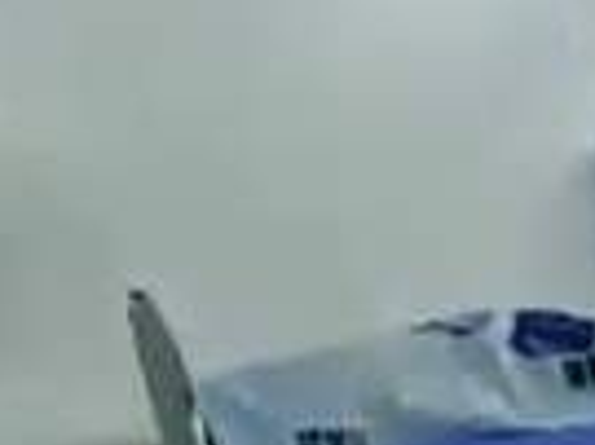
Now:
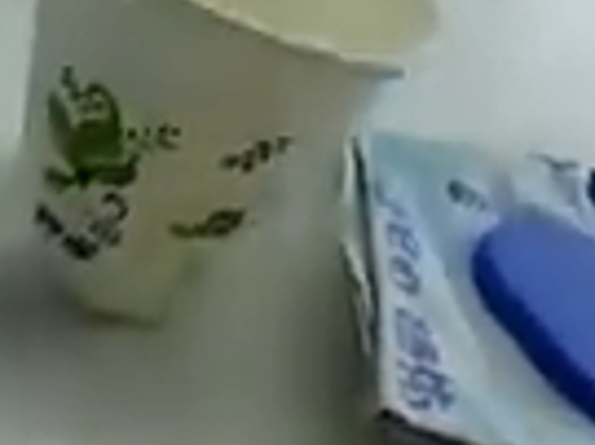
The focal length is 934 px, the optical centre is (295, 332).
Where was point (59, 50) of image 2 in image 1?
out of view
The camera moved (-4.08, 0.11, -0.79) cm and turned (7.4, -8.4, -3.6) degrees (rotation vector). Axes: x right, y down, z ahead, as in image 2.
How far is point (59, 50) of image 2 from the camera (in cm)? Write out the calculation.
Same point in image 1: out of view, so can't triangulate
Estimated depth ≈ 15.1 cm
